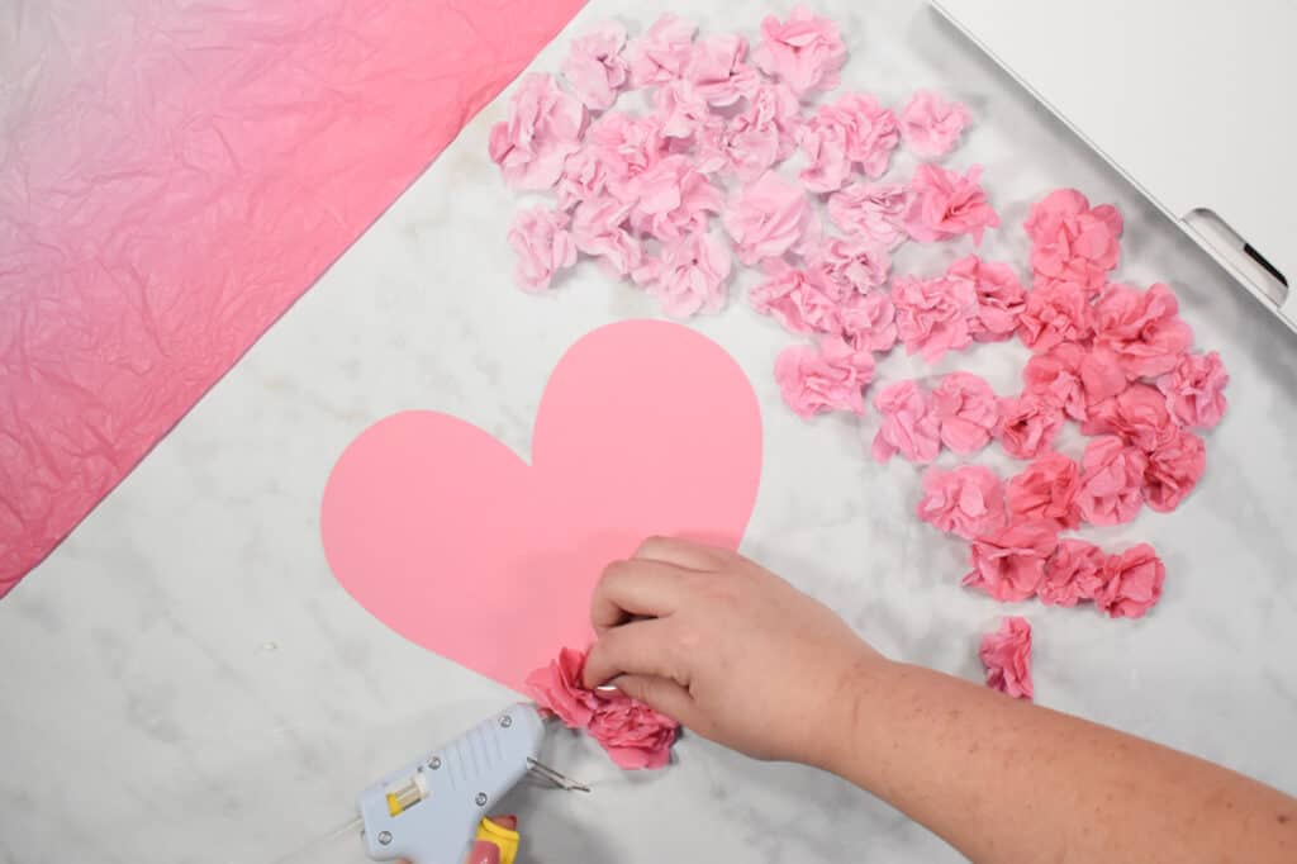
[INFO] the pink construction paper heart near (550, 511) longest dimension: 7.9 inches
